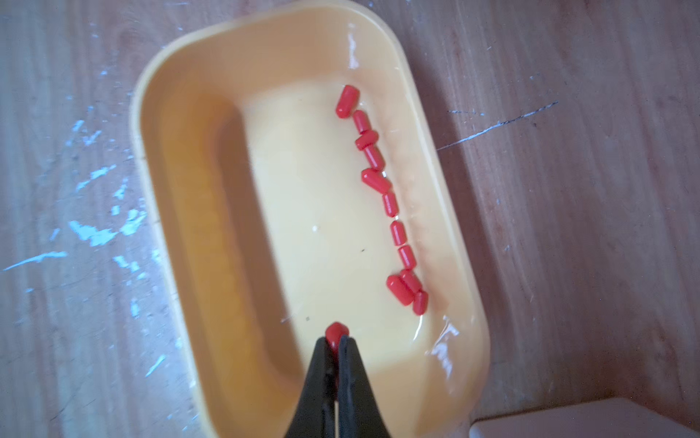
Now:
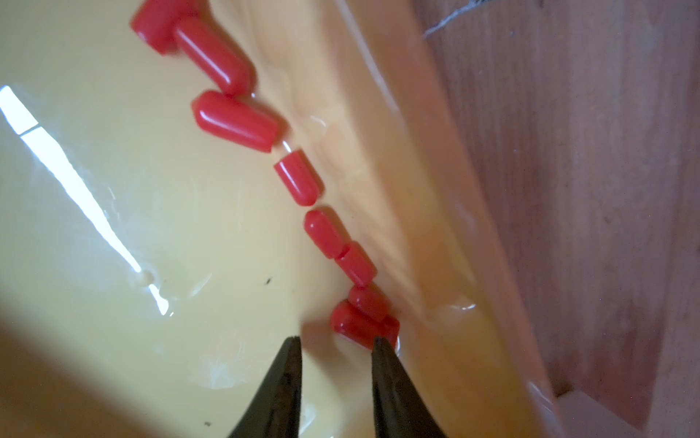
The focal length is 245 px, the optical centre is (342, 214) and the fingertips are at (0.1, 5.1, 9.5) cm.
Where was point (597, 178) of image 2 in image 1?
[594, 215]
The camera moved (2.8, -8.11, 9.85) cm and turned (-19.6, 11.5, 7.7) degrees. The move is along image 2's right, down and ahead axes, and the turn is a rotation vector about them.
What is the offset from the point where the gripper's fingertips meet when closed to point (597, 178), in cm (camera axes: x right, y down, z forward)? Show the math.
In image 1: (594, 215)
Lens distortion: small
With the camera's turn undone = (594, 215) rotated by (19.6, -11.5, -7.7) degrees = (516, 106)
Disparity in x = 516 - 597 = -81 px
Pixels from centre = 516 - 342 = 174 px
Depth = (focal length · move right - pixels from centre · move ahead) / disparity = (245 · 2.8 - 174 · 9.85) / (-81) = (686 - 1713.9) / (-81) = -1027.9 / (-81) = 12.7 cm
Right of the camera ≈ 13.3 cm
Down from the camera ≈ -1.7 cm
Offset = (right, down, depth) - fingertips = (13.3, -1.7, 12.7) - (0.1, 5.1, 9.5) = (13.2, -6.8, 3.2) cm
Between the fingers? no
